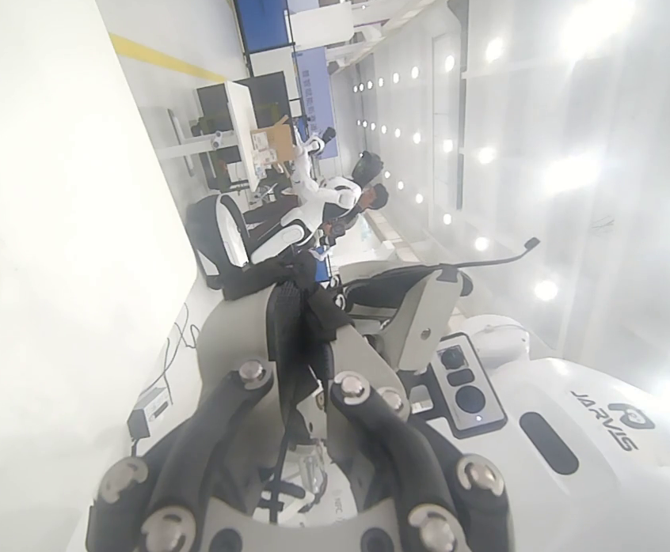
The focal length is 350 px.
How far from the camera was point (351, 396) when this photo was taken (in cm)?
8.8

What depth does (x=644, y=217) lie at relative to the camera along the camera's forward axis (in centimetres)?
361.4

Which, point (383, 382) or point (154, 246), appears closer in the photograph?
point (383, 382)

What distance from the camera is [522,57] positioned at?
4553mm

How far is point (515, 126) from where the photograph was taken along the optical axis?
15.844 ft

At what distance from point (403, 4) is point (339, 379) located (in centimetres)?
753.3

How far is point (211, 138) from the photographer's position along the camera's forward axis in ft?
6.524

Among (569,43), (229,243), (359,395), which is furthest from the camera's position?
(569,43)

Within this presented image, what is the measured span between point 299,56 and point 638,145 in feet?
15.879

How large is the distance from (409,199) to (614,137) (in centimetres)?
358.7

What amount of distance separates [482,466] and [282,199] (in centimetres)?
337.5

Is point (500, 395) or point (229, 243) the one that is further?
point (229, 243)

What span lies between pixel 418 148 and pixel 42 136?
6974 mm

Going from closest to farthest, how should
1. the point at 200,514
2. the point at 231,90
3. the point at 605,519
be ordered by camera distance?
the point at 200,514 < the point at 605,519 < the point at 231,90

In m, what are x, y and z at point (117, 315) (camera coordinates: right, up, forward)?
(-0.300, -0.057, 0.462)

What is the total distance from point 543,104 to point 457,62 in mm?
1814

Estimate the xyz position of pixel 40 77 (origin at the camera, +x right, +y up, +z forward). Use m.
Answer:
(-0.354, 0.236, 0.414)

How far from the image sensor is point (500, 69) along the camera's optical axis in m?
4.900

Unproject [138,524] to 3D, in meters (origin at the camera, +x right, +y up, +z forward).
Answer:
(-0.038, -0.048, 0.063)

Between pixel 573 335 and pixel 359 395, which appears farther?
pixel 573 335

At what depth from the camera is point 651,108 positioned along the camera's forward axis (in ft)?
11.169

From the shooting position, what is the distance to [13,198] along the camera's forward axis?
13.24 inches

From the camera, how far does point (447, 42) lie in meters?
5.759
